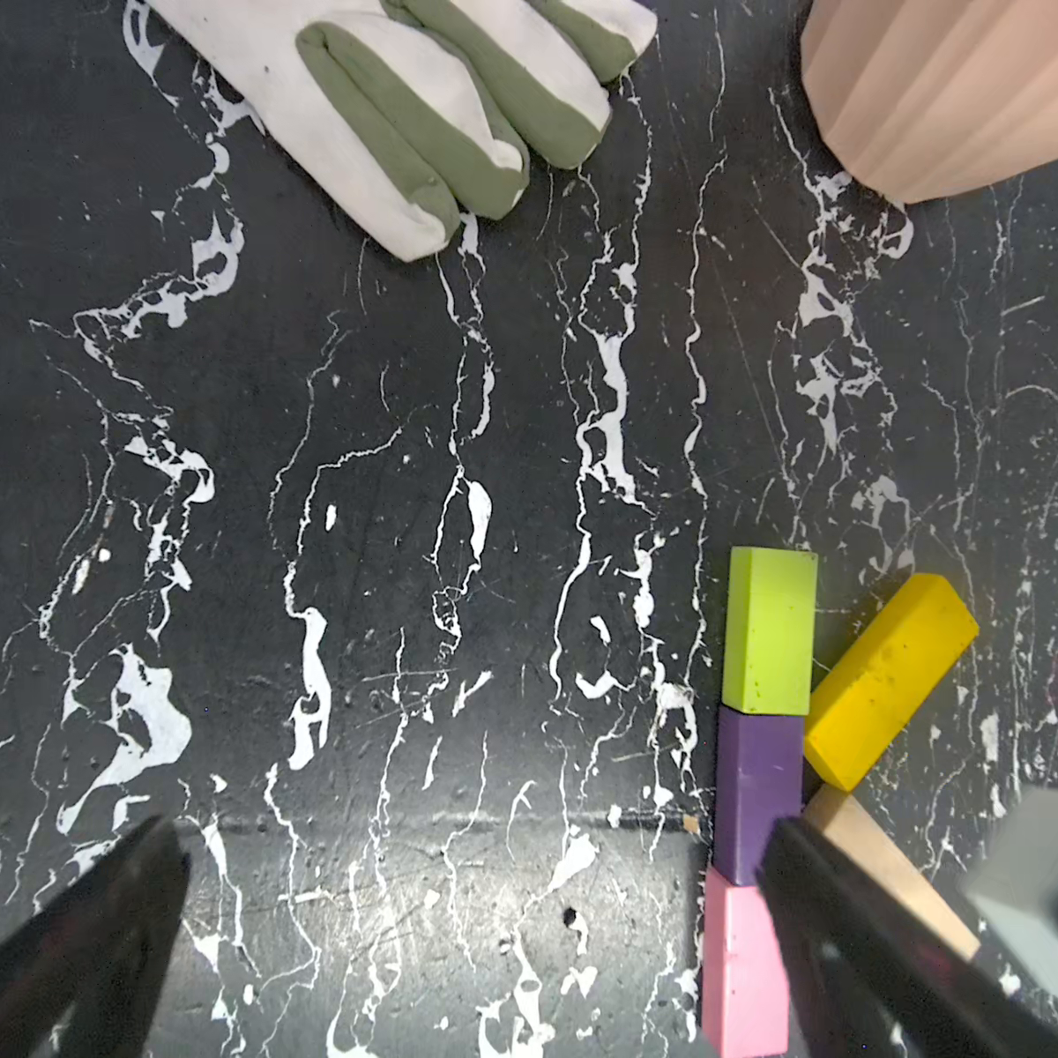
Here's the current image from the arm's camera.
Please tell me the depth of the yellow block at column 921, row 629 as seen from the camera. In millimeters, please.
247

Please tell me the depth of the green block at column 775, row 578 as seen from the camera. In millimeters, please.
233

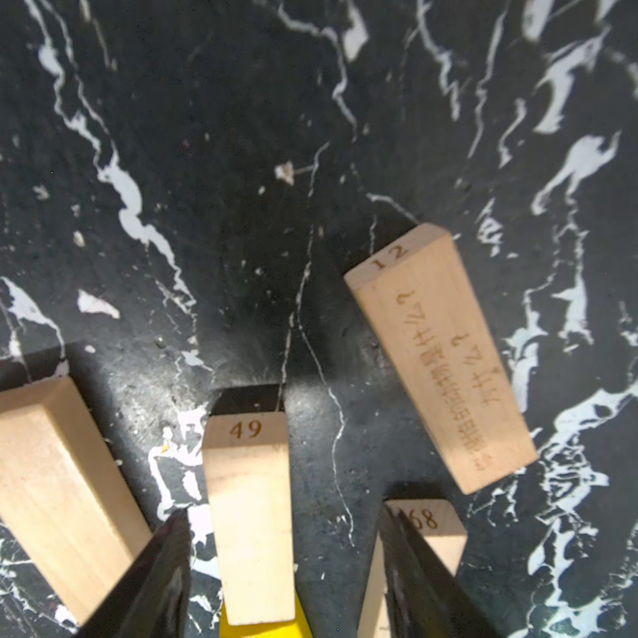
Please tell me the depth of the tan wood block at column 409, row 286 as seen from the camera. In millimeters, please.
85

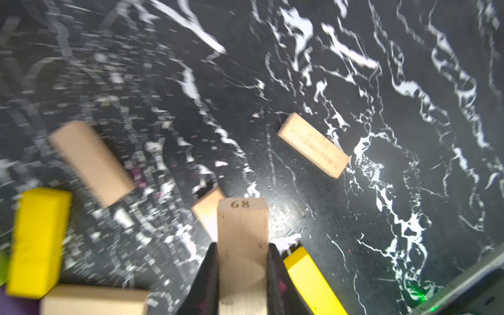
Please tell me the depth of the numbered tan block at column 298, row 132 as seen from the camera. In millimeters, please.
176

